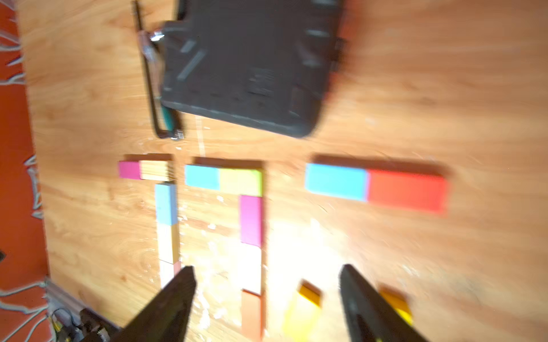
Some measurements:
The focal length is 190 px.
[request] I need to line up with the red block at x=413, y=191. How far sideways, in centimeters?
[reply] Relative to the jaws, the side-to-side position of the red block at x=413, y=191 is 12.9 cm to the right.
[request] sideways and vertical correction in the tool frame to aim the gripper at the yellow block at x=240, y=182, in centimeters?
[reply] The sideways and vertical offset from the gripper's axis to the yellow block at x=240, y=182 is 3.7 cm to the left and 3.7 cm down.
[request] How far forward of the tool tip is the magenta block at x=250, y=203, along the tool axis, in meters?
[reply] Measured along the approach axis, the fingertips are short of the magenta block at x=250, y=203 by 0.135 m.
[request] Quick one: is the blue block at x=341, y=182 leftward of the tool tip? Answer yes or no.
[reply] No.
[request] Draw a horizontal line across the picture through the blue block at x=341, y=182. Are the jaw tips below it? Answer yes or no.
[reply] Yes.
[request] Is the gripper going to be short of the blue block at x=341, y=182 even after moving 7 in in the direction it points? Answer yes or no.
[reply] No.
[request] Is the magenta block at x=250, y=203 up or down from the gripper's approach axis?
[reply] For pointing at the magenta block at x=250, y=203, the required vertical shift in gripper coordinates is down.
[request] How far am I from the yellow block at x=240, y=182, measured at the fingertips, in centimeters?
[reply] The gap from the gripper tips to the yellow block at x=240, y=182 is around 15.7 cm.
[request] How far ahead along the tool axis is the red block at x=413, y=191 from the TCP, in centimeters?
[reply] The gripper's remaining advance to be level with the red block at x=413, y=191 is 8.3 cm.
